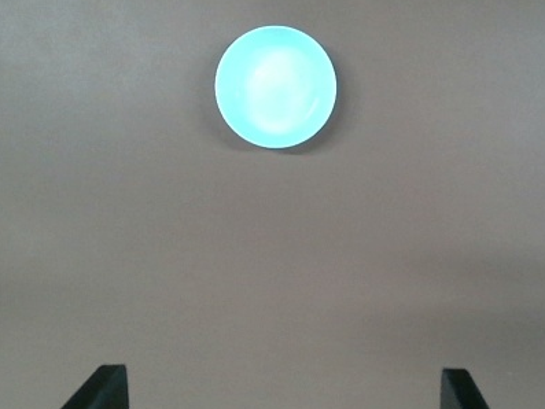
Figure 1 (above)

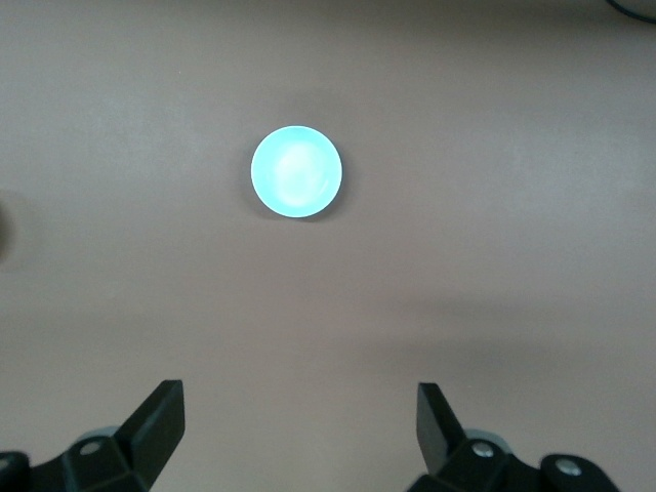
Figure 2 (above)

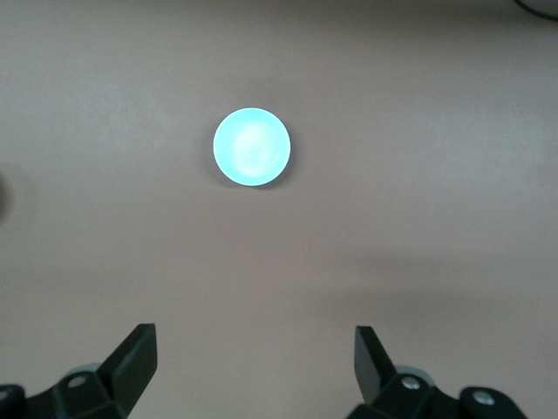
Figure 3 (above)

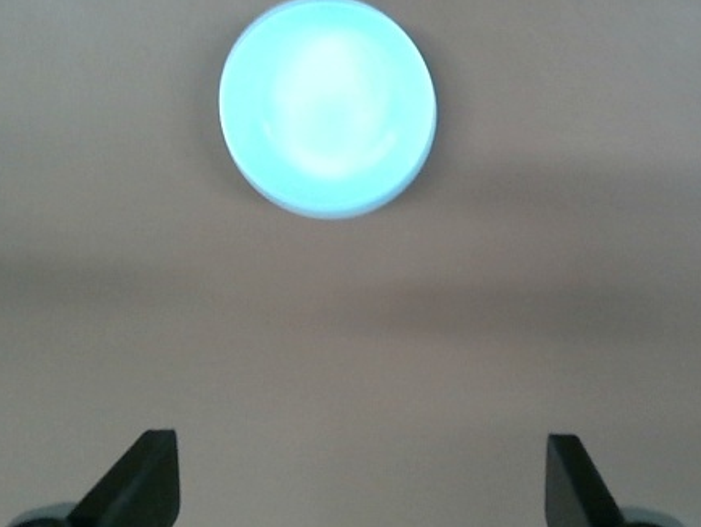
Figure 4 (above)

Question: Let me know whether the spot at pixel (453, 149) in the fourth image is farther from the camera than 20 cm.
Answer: yes

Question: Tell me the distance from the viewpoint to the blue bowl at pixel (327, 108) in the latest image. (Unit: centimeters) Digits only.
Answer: 38.4

